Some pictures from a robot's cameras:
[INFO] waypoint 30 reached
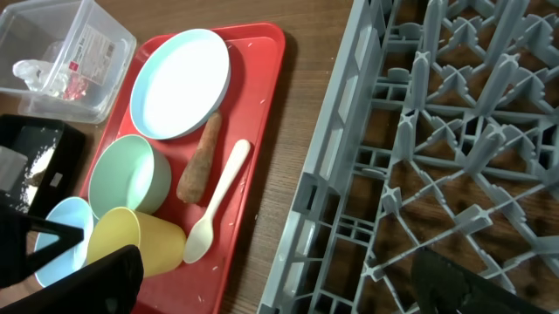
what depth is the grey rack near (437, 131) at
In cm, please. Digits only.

24.4

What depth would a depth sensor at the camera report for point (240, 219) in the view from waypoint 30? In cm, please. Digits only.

31.6

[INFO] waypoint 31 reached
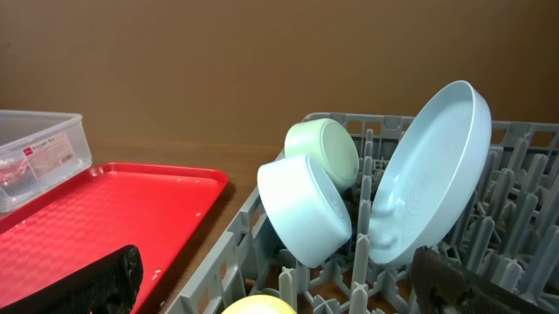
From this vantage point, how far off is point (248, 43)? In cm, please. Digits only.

57.6

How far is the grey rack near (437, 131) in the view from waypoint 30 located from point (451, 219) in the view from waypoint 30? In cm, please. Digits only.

7.9

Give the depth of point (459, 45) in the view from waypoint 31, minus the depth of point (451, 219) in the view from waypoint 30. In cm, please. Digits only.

25.4

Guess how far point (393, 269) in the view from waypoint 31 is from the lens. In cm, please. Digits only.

28.5

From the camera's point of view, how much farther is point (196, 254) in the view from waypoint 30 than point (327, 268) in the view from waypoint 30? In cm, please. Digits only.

5.7

